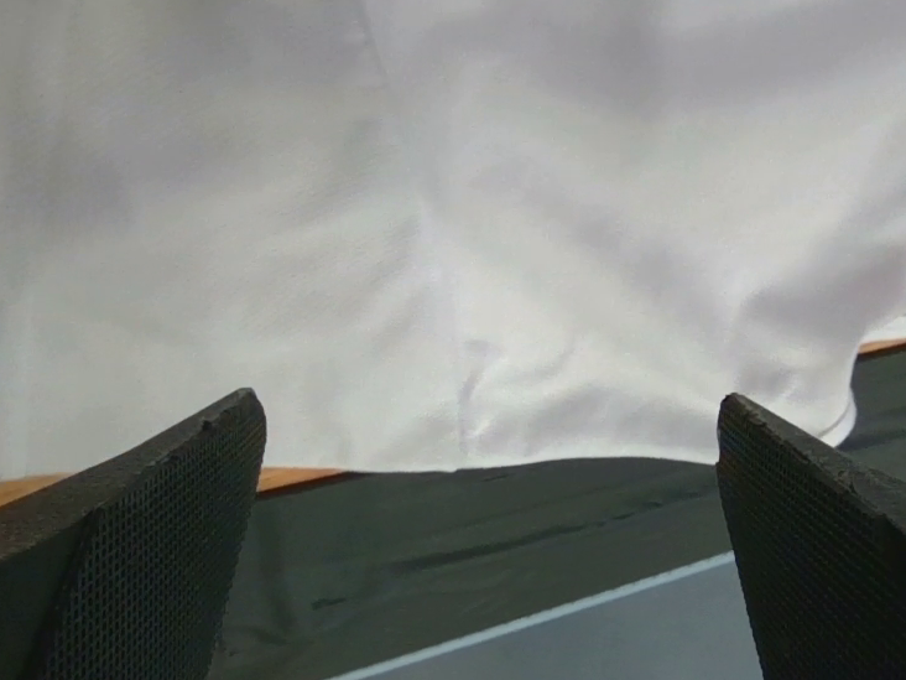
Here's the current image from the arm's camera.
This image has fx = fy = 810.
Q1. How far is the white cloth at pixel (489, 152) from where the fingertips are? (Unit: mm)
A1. Around 85 mm

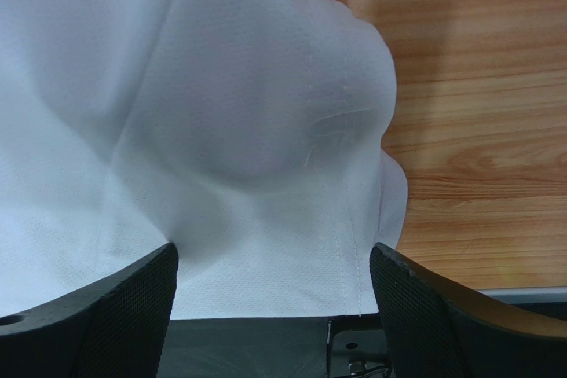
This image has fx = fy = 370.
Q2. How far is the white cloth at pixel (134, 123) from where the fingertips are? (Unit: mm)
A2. Around 70 mm

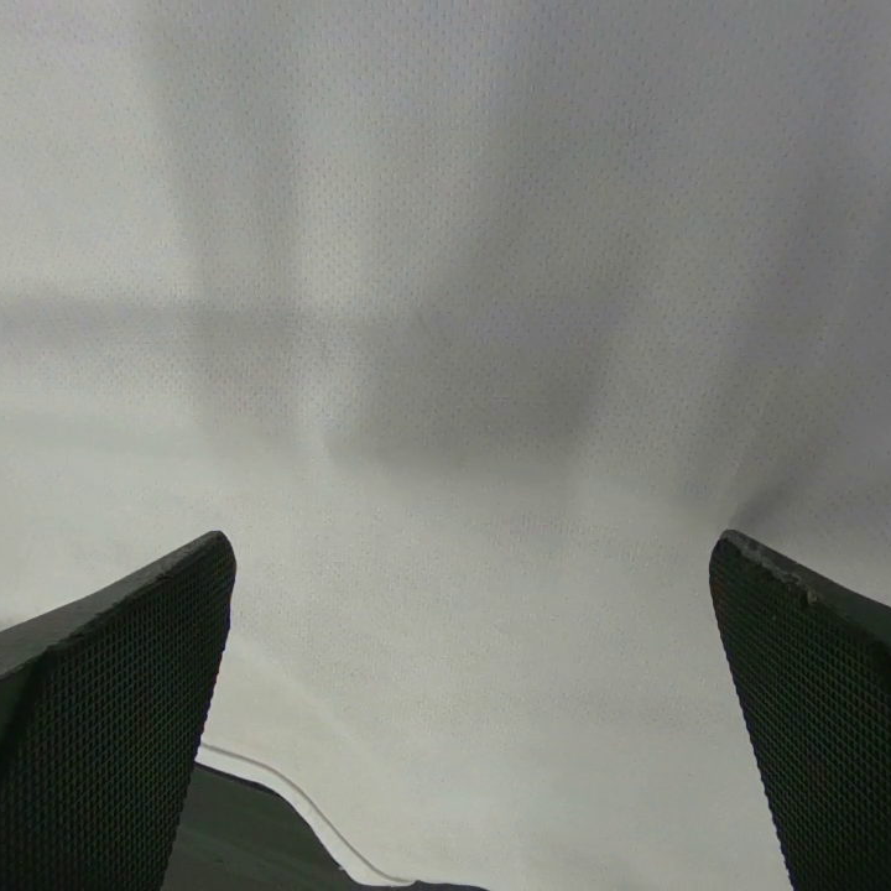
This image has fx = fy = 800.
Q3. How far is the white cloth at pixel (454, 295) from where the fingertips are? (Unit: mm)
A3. Around 45 mm

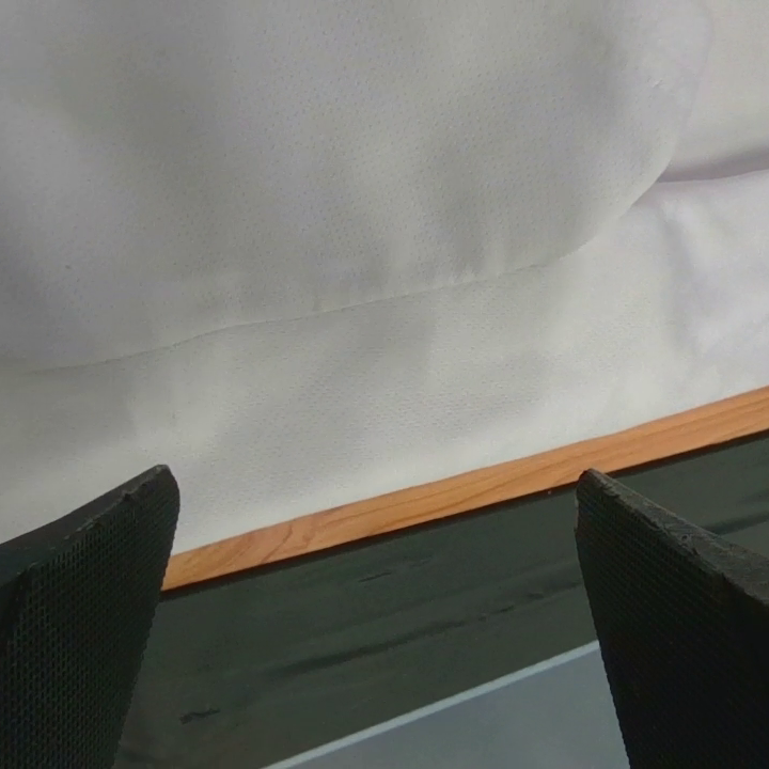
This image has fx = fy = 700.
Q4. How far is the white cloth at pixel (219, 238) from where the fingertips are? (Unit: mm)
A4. Around 61 mm

